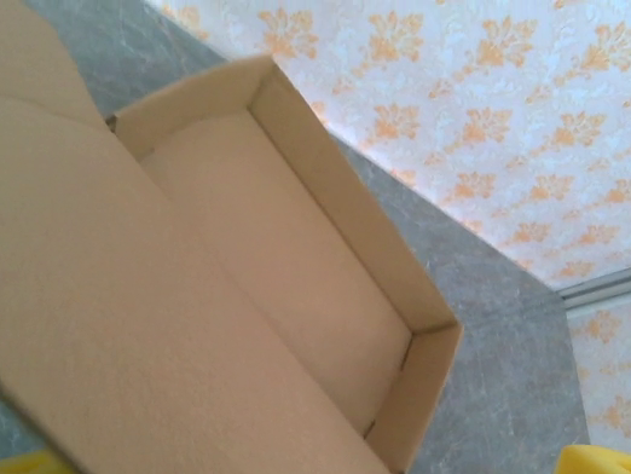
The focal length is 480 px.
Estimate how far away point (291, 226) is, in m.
0.380
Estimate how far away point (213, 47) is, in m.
0.402
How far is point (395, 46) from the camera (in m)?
0.417
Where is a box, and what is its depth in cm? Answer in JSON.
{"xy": [227, 139], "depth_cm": 36.2}
